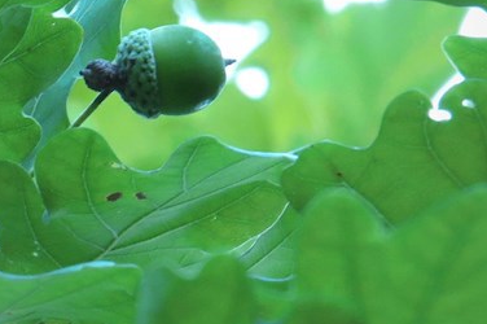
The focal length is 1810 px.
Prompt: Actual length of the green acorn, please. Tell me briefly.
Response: I'd put the green acorn at 2.8 centimeters.

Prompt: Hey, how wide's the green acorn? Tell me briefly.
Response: I'd estimate 1.6 centimeters.

